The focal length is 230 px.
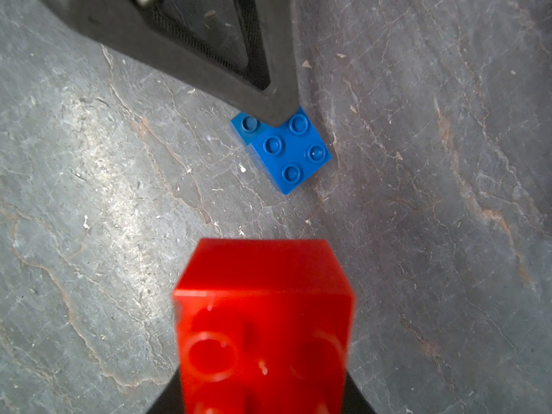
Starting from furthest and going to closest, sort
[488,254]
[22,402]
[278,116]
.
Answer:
[488,254], [22,402], [278,116]

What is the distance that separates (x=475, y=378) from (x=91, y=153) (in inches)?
13.59

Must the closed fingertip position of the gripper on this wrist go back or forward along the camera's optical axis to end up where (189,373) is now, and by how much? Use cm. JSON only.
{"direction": "back", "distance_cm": 4.3}

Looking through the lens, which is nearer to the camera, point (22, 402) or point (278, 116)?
point (278, 116)

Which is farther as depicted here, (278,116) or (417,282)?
(417,282)

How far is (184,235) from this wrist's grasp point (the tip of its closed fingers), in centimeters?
8.3

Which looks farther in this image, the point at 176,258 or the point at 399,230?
the point at 399,230

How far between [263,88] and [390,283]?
16.6 cm

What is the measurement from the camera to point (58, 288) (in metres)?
0.139

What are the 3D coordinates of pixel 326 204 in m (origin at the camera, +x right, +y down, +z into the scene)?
(0.035, -0.002, 0.168)

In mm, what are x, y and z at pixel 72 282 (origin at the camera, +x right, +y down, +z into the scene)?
(-131, 45, 140)

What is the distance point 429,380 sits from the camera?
0.211 metres

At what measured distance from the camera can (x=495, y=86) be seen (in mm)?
182

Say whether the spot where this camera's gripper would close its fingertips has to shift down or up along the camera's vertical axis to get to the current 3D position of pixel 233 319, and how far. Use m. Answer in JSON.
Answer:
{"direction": "up", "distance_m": 0.024}

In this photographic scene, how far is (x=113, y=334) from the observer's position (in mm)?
150

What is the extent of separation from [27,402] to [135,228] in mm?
132

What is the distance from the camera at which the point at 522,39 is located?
18.0 cm

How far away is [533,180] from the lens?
201mm

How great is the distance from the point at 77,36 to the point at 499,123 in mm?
291

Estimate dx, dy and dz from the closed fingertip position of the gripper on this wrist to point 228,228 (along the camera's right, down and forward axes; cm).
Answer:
(-2.6, -3.5, 6.0)

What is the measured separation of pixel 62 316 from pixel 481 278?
0.314m

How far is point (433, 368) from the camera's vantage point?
0.210 m

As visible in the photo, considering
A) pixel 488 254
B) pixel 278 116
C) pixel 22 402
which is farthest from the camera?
pixel 488 254

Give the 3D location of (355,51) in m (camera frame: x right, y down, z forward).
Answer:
(0.052, -0.096, 0.156)

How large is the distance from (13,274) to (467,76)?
1.079ft

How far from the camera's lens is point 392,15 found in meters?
0.158

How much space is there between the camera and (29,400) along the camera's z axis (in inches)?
5.72
